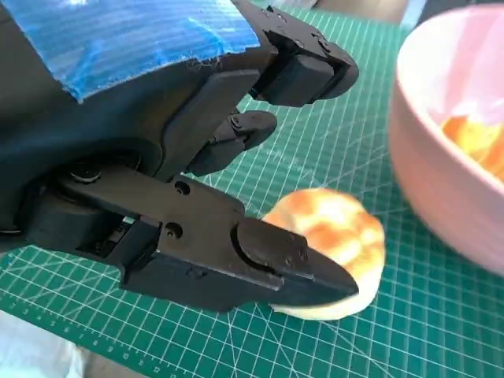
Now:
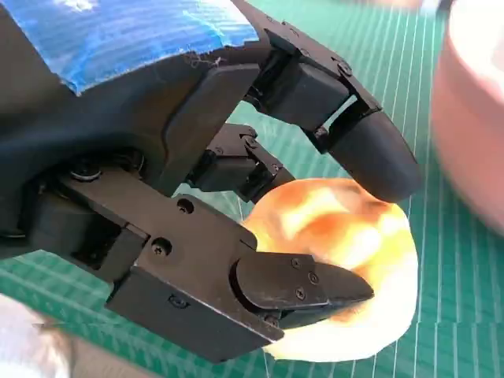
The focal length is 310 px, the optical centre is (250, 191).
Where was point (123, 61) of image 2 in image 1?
moved
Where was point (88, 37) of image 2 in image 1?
moved
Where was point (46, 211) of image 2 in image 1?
on the gripper
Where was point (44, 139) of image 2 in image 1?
on the gripper
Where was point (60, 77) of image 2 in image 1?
moved
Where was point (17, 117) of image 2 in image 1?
on the gripper
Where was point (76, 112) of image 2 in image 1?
on the gripper
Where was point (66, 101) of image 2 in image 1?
on the gripper
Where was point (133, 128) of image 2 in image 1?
on the gripper
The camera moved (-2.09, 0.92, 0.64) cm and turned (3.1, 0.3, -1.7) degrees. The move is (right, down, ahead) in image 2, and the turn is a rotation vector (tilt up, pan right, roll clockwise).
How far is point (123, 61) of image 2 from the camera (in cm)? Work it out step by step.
Match in image 1: it moved, so can't triangulate
Depth ≈ 5.4 cm
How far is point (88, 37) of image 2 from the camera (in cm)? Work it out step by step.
Match in image 1: it moved, so can't triangulate
Depth ≈ 5.3 cm
